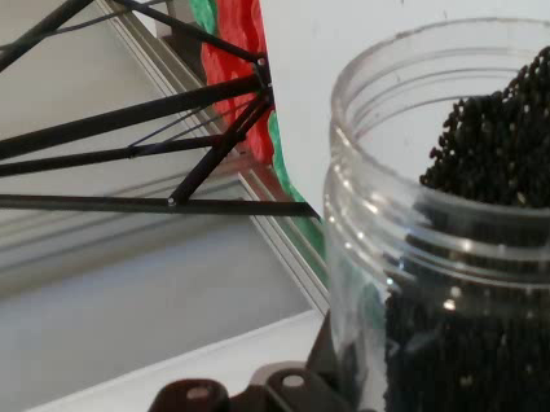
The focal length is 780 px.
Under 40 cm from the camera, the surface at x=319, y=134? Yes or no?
no
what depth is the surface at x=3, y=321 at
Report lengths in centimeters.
102.7 cm
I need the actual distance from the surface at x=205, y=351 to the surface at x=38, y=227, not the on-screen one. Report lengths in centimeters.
32.1 cm
